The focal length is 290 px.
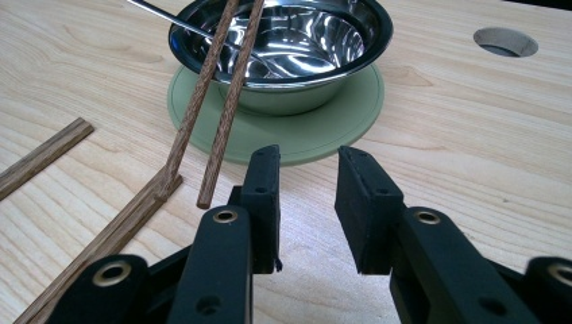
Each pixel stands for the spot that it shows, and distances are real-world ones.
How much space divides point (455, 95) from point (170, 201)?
0.207 m

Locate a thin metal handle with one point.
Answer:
(162, 15)

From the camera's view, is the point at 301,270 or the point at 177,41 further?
the point at 177,41

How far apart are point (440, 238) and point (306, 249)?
3.57 inches

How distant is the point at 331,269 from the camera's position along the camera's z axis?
137 millimetres

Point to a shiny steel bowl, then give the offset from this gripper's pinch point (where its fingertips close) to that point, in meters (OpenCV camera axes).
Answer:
(283,41), offset (-0.010, -0.101, 0.117)

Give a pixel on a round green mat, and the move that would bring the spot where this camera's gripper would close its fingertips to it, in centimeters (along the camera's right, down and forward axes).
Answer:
(304, 135), offset (0.3, -2.3, 7.4)

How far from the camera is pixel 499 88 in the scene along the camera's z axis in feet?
0.708

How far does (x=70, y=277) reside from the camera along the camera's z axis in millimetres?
135

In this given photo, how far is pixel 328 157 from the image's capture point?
18.0 centimetres

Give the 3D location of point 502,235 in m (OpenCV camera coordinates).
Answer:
(0.108, 0.037, 0.145)

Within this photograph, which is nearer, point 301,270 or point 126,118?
point 301,270

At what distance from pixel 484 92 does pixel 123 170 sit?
0.254m

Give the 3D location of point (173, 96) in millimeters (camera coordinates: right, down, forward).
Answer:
(-83, -48, 216)

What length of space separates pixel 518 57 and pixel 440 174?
0.180 metres

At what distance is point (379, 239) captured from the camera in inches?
2.88

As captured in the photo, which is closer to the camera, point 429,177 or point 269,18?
point 429,177

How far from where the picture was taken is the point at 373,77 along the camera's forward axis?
21.9 centimetres

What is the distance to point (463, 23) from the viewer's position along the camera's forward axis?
277 mm

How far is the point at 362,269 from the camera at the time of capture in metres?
0.078
